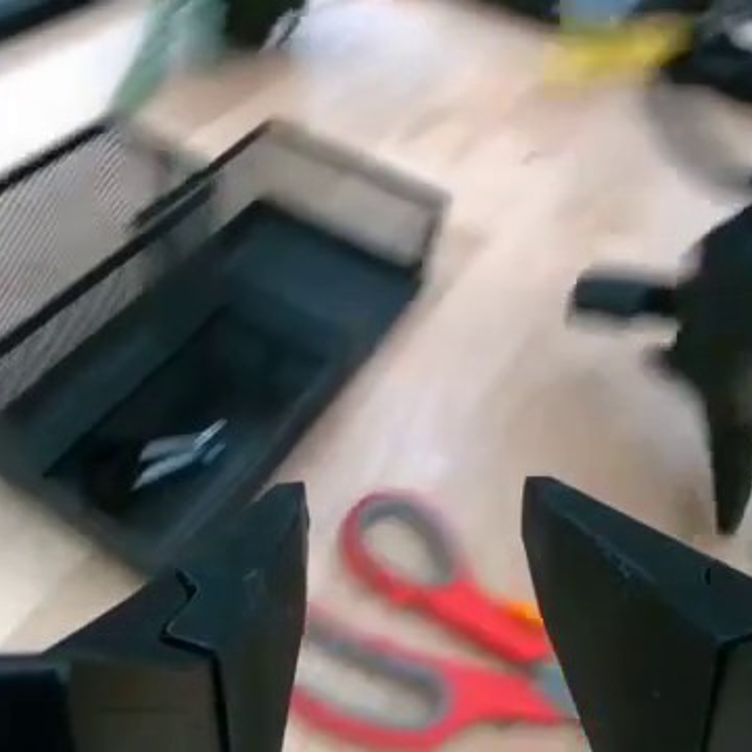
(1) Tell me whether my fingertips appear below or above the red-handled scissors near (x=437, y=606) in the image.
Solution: The fingertips appear above the red-handled scissors near (x=437, y=606) in the image.
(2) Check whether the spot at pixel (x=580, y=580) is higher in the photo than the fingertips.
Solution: No.
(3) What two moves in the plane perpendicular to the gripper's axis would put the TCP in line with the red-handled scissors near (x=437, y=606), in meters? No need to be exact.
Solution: It's 0.02 meters right and 0.11 meters down.
